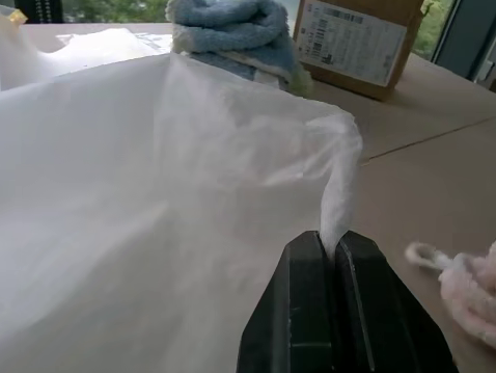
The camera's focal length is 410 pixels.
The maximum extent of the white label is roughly 11.3cm.
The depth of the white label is 45.6cm.
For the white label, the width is 6.7cm.
